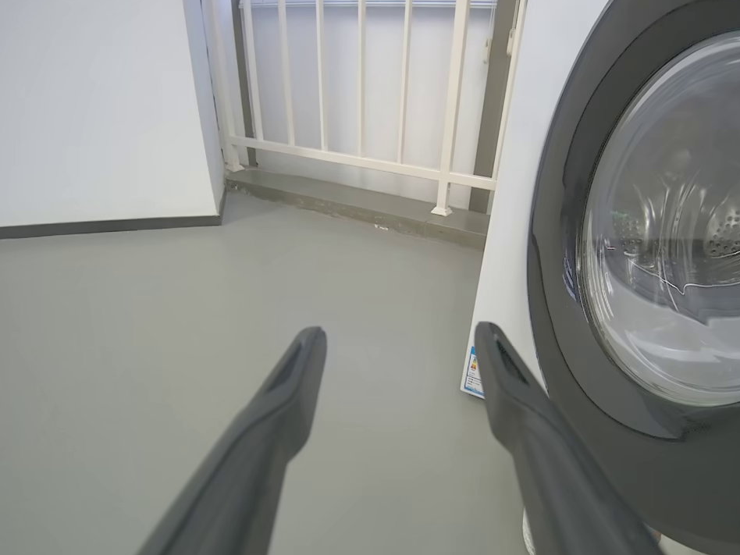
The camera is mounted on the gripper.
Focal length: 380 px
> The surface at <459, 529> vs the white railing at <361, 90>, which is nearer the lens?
The surface at <459, 529>, it seems.
